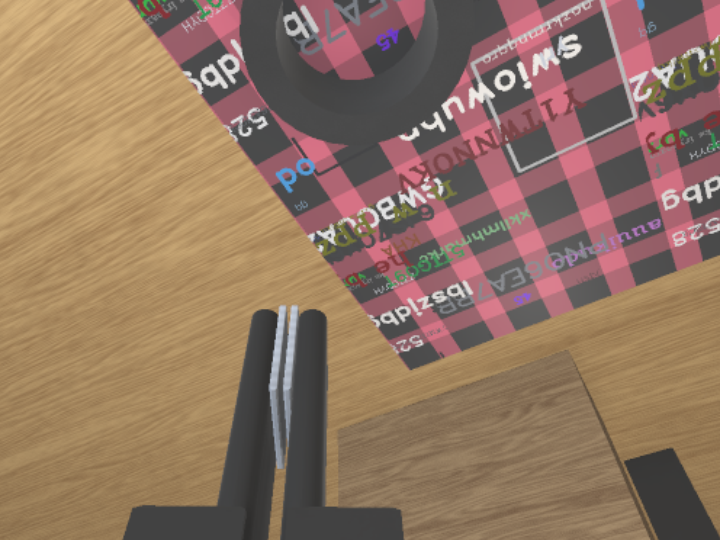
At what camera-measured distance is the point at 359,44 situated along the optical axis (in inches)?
12.58

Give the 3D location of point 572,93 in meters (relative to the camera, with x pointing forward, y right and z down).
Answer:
(0.344, 0.123, -0.103)

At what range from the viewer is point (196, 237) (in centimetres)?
150.8

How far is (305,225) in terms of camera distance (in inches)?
15.56

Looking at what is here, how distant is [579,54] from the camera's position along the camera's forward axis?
12.97 inches

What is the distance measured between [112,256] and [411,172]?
4.468ft

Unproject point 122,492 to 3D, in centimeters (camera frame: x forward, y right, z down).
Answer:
(228.5, -95.6, 89.5)

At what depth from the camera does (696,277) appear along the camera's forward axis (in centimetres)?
166.5

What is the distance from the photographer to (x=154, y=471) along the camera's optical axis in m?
2.194

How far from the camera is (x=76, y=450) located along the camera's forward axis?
82.51 inches

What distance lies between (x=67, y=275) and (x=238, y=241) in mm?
504

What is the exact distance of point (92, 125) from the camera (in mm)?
1297

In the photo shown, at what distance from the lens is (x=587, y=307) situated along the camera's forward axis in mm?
1721

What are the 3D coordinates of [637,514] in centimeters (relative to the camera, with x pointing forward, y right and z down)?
(142.0, 65.5, 57.9)
